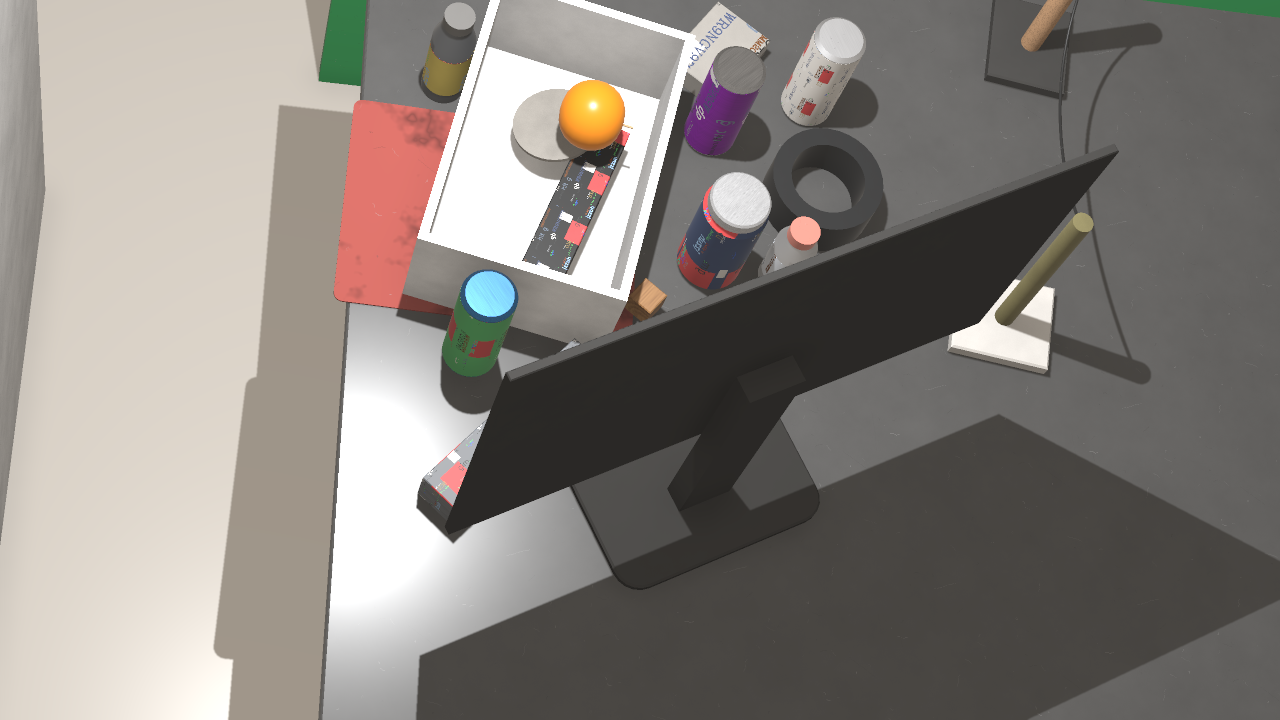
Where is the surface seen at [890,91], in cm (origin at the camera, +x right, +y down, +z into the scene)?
(26.2, -28.0, 245.5)

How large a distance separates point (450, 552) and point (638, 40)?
53.9 cm

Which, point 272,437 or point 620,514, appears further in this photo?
point 272,437

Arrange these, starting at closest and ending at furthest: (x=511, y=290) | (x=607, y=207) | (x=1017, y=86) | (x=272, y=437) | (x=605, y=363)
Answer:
(x=605, y=363), (x=511, y=290), (x=607, y=207), (x=1017, y=86), (x=272, y=437)

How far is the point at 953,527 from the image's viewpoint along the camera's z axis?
2269mm

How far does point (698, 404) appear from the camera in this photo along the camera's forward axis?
1.999m

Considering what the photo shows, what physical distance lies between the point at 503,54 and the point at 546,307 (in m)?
0.312

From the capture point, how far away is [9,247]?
2563 mm

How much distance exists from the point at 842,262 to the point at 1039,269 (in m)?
0.484

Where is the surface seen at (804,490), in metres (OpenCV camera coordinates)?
(0.157, 0.124, 2.241)

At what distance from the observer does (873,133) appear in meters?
2.430

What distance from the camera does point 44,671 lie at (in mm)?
2780

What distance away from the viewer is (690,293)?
91.00 inches

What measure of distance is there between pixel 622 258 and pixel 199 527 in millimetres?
884

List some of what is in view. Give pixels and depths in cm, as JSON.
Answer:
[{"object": "can", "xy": [724, 100], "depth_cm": 227.7}, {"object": "monitor", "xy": [744, 382], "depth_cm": 197.0}]

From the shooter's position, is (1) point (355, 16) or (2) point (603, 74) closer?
(2) point (603, 74)

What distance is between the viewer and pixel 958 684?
2.205 metres

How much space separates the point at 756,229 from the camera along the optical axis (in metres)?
2.210
